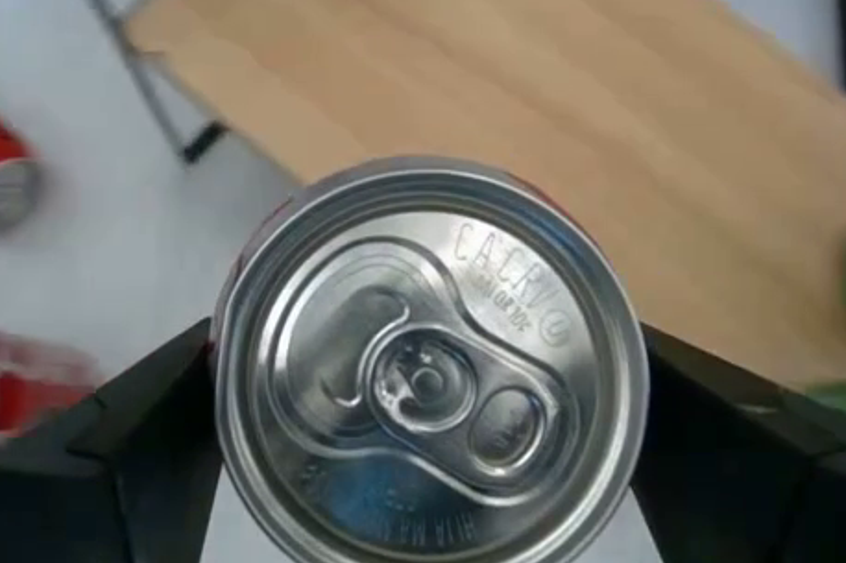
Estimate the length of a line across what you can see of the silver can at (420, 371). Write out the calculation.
Physical span ≈ 5.6 cm
Opposite edges: (218, 371), (647, 371)
Span in pixels = 647 − 218 = 429 px
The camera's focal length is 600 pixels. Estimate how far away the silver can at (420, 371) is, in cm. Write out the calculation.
Depth = focal length × physical span ÷ span in pixels = 600 × 5.6 ÷ 429 = 7.8 cm
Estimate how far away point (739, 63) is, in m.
0.275
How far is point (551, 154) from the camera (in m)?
0.256
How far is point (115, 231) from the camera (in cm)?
38.1
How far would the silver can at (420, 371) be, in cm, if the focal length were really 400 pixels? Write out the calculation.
Depth = focal length × physical span ÷ span in pixels = 400 × 5.6 ÷ 429 = 5.2 cm
